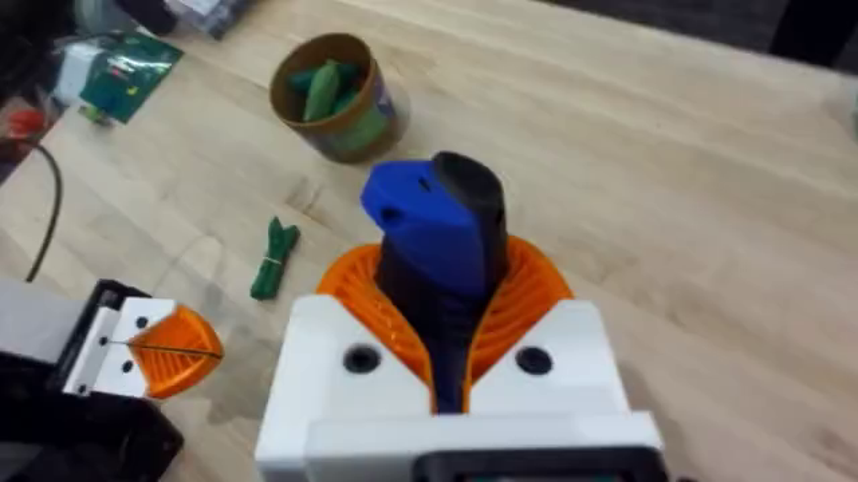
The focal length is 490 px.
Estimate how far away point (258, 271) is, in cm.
62.7
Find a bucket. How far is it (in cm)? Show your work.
Pixel: (353, 134)
Endpoints: (308, 41), (353, 160)
Size in the image = √((353 − 308)² + (160 − 41)²) = 127 px
Real size ≈ 16.4 cm
Depth = focal length × real size / size in the image = 490 × 16.4 / 127 = 63.3 cm
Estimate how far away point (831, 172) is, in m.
0.472
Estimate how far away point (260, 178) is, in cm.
69.0
